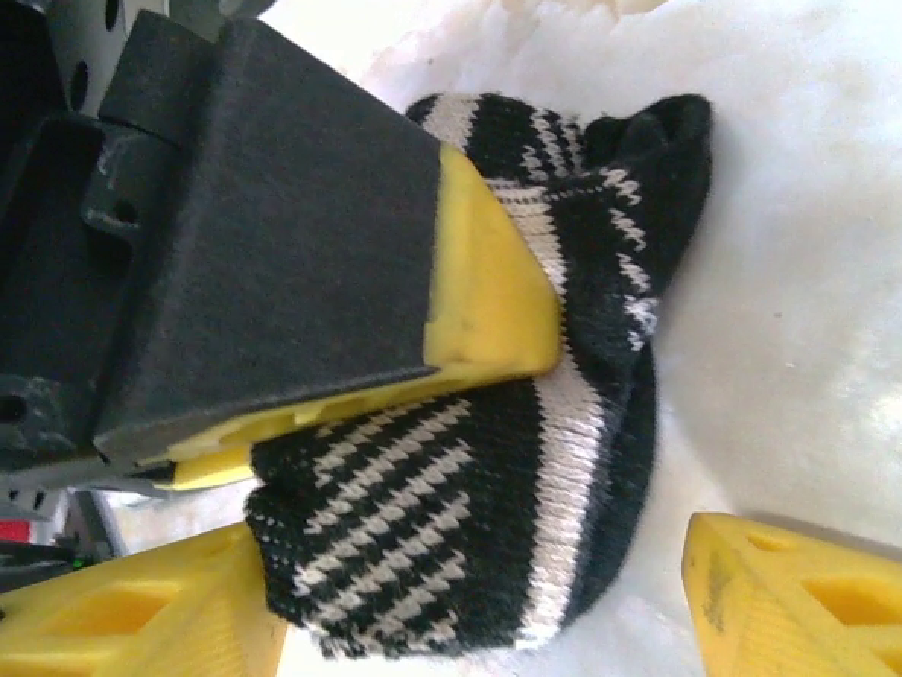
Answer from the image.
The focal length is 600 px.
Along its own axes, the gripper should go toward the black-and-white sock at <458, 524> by 0.2 in left and 0.5 in up.
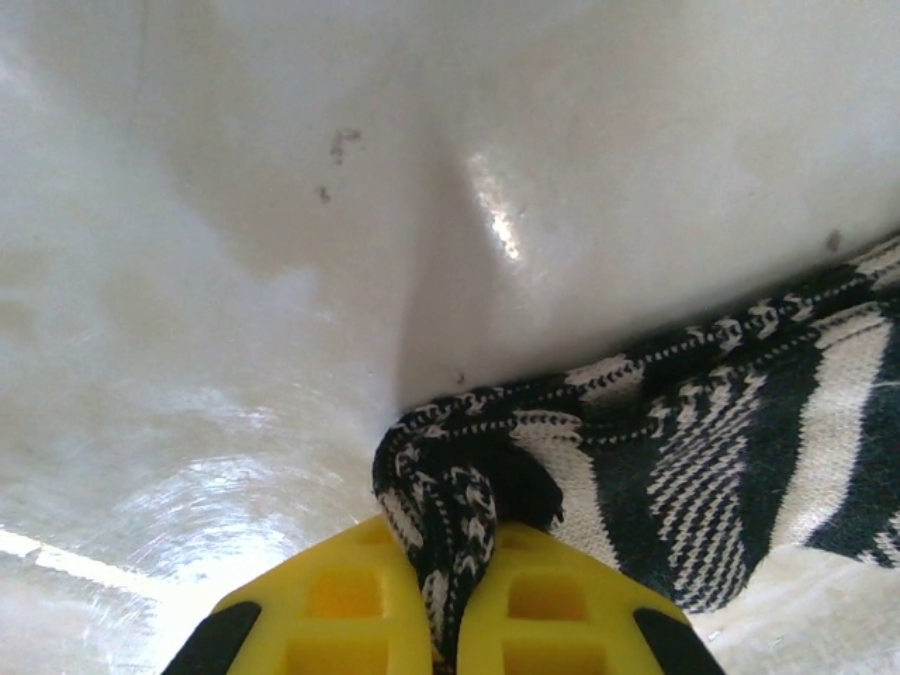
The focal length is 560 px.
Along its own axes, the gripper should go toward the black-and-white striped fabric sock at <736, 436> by 1.9 in right and 0.7 in up.
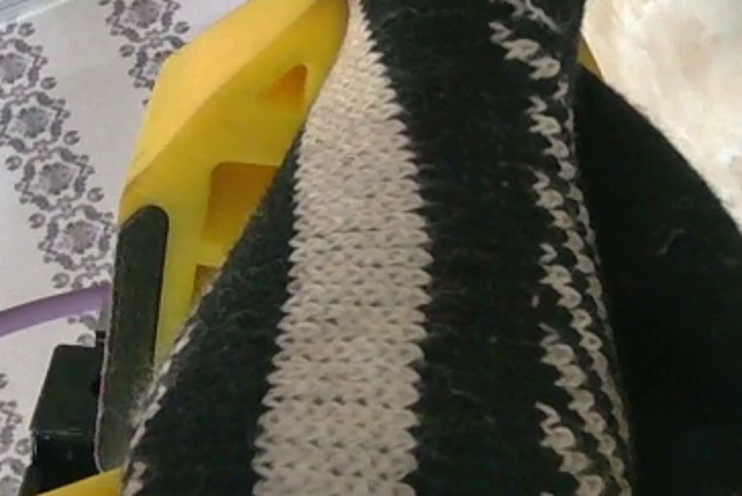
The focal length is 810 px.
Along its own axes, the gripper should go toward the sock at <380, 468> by 0.1 in left and 1.0 in up.
